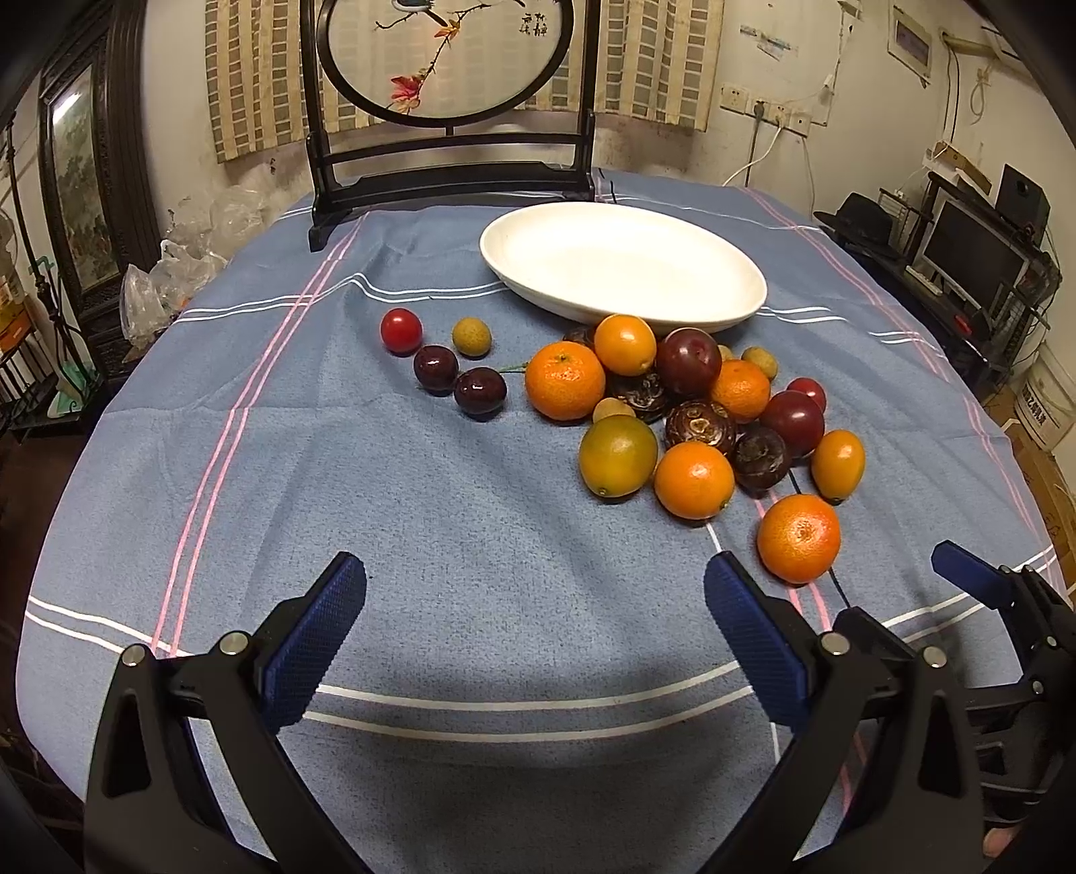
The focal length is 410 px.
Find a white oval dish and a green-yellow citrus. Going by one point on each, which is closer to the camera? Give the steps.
White oval dish: at (727, 269), depth ≈ 34.8 cm
Green-yellow citrus: at (617, 456), depth ≈ 18.5 cm
Compare the depths: 18.5 < 34.8
Closer to the camera: green-yellow citrus
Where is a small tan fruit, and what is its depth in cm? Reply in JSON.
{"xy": [471, 337], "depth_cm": 26.0}
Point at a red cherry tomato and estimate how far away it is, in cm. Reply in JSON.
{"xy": [402, 330], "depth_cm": 25.9}
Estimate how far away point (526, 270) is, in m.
0.341
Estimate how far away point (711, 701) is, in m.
0.133
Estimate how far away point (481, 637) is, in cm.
15.4
